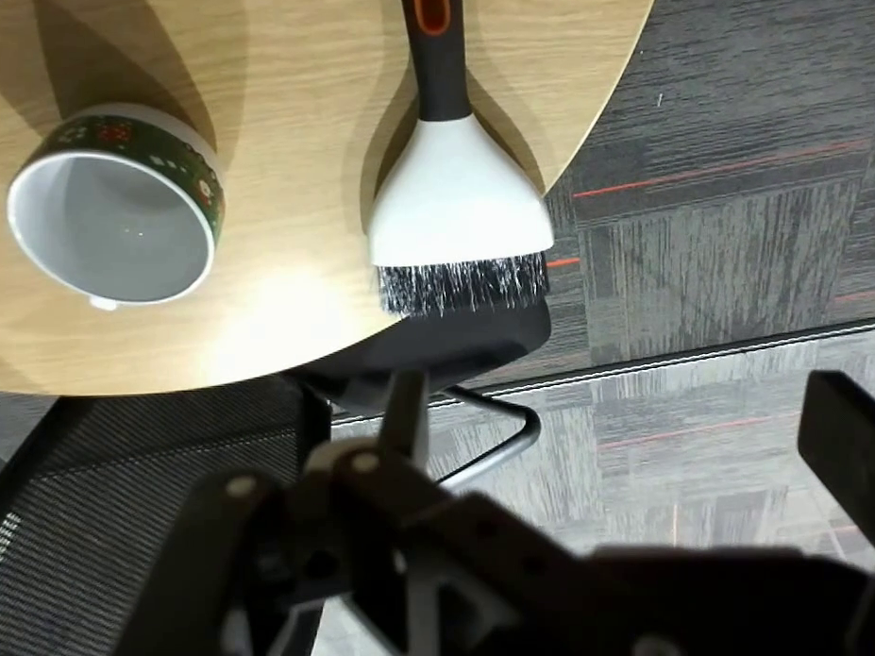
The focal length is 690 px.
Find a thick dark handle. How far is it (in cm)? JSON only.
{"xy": [441, 69], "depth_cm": 43.6}
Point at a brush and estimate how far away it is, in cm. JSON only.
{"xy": [462, 225], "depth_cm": 52.4}
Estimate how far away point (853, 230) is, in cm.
161.2
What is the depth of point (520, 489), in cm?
235.2
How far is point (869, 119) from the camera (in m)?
1.40
